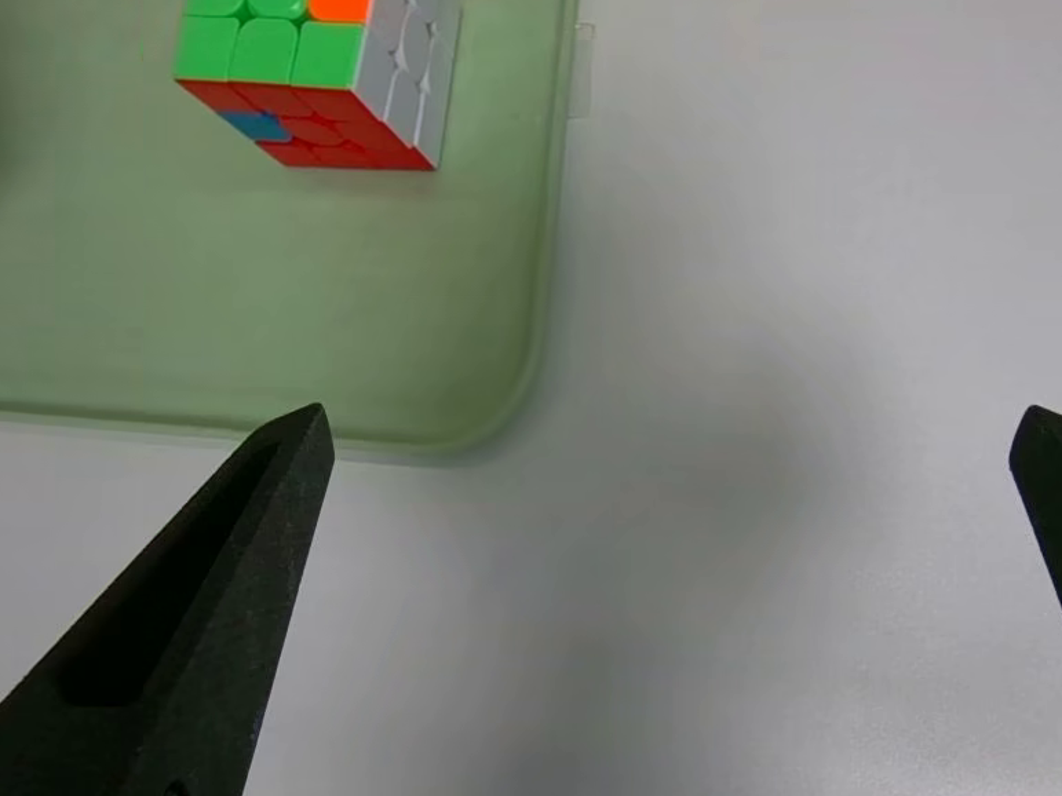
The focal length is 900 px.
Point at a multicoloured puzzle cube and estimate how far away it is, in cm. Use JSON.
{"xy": [317, 51], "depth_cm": 23.2}
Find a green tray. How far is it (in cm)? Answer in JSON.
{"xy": [97, 271], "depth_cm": 30.7}
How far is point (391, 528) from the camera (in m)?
0.277
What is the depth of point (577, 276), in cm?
27.1
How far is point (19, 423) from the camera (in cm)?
30.9
